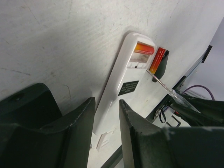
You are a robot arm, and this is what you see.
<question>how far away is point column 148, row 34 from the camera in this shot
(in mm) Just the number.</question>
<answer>170</answer>
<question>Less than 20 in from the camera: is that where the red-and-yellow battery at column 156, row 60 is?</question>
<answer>Yes</answer>
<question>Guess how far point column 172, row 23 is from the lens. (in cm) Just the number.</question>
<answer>20.1</answer>
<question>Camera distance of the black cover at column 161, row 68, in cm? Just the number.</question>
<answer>25.3</answer>
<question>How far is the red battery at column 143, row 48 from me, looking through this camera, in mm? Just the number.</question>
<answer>147</answer>
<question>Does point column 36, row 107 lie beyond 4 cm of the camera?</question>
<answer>Yes</answer>
